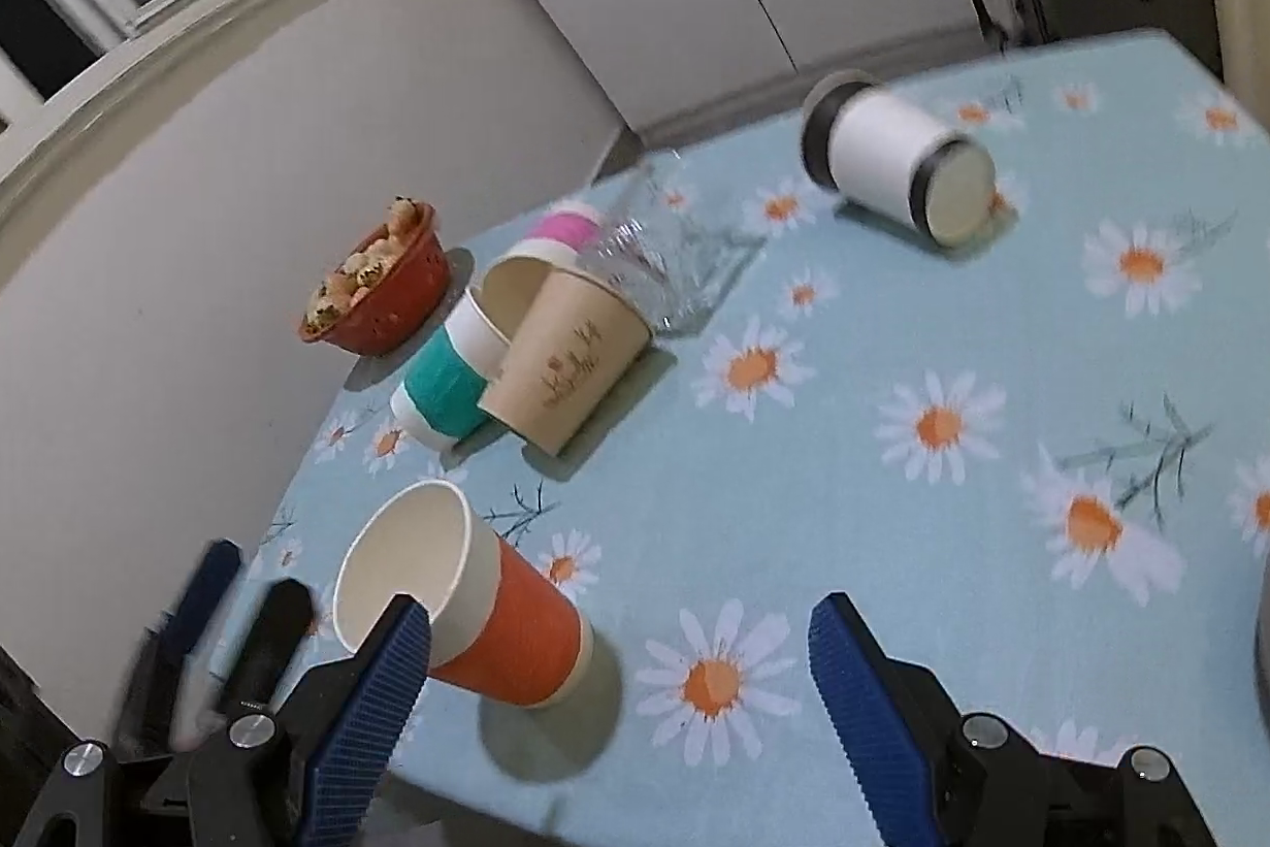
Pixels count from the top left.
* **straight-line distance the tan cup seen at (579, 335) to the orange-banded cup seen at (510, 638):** 16.1 cm
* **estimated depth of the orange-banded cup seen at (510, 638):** 21.7 cm
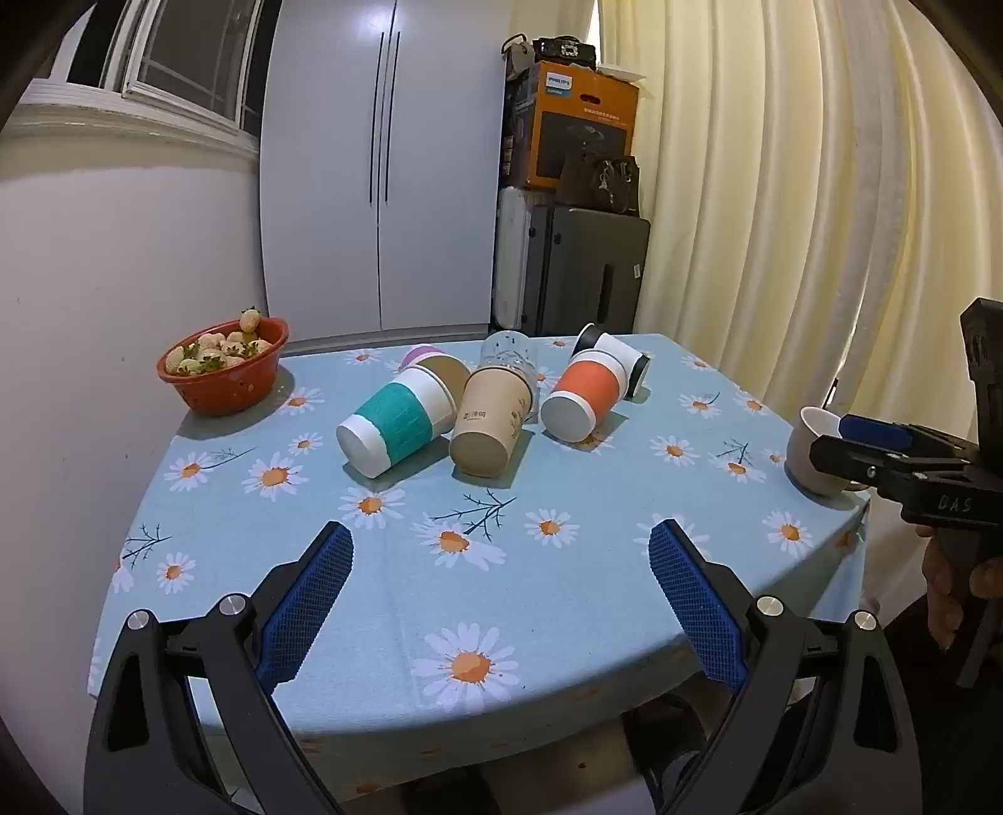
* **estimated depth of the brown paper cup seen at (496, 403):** 33.2 cm
